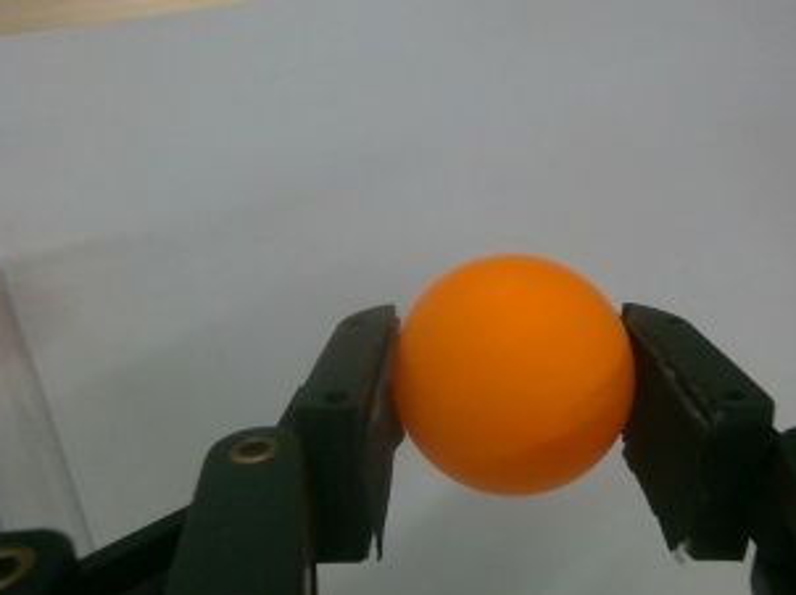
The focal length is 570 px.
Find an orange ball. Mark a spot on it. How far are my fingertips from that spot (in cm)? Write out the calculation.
Where the fingertips would meet: pixel (502, 354), depth ≈ 11.4 cm
Orange ball: pixel (512, 372), depth ≈ 7.9 cm
Ahead = object depth - fingertip depth = 7.9 - 11.4 = -3.5 cm
Right of the fingertips ≈ -0.1 cm
Down from the fingertips ≈ 0.0 cm
Straight-line distance = √(ahead² + right² + down²) = √((-3.5)² + (-0.1)² + 0.0²) = 3.5 cm
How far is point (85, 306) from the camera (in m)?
0.19
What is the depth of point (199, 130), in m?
0.24
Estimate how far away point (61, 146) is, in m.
0.22
